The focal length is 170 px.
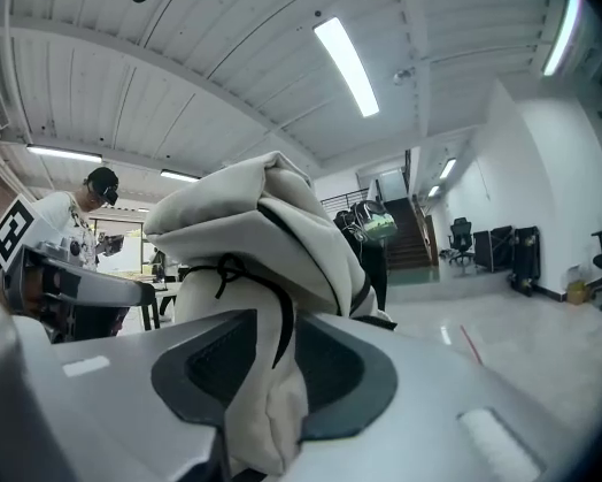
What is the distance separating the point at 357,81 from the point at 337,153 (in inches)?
80.99

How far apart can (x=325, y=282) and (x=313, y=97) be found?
244.1 cm

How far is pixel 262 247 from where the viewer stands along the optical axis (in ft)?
0.42

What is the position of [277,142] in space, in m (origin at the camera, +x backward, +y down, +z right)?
(-2.348, -1.493, -0.330)

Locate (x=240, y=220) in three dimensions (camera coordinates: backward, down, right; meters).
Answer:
(-0.117, -0.014, -0.043)

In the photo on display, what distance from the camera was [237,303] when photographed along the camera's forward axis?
0.568 ft

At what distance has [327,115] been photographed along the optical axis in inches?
83.72

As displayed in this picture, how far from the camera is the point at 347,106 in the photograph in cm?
196.9

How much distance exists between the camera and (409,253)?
445.6cm

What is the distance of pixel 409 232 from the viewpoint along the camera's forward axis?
15.878ft

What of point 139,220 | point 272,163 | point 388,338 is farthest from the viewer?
point 139,220

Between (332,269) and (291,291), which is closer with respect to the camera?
(332,269)

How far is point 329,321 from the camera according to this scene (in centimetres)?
9.2

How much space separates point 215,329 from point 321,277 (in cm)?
8.5

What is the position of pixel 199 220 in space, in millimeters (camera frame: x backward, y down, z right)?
(-133, -17, -88)

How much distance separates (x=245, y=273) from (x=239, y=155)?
123.93 inches

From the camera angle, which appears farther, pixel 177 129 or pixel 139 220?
pixel 139 220

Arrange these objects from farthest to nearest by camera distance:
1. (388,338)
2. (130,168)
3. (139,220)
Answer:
(139,220)
(130,168)
(388,338)

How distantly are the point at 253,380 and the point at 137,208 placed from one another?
5.71 metres

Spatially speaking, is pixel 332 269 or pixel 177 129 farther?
pixel 177 129

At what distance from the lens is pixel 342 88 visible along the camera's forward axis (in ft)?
5.40

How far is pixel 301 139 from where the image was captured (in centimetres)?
263.8

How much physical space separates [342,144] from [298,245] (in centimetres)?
338.6
